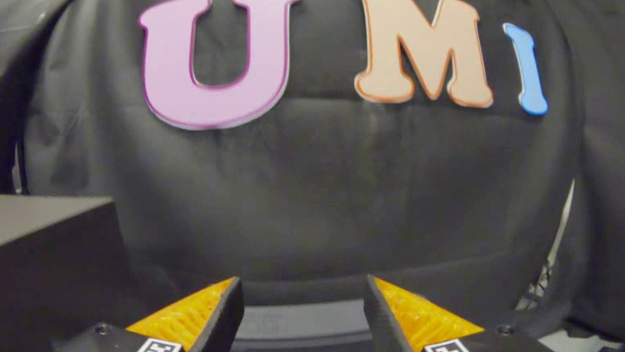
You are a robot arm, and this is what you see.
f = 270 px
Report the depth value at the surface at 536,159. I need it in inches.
12.4
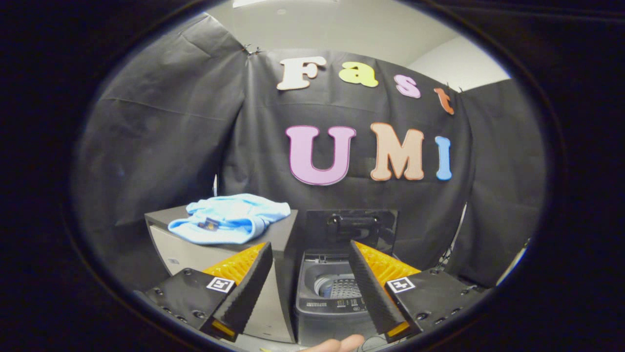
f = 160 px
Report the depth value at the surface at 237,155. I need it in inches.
26.8
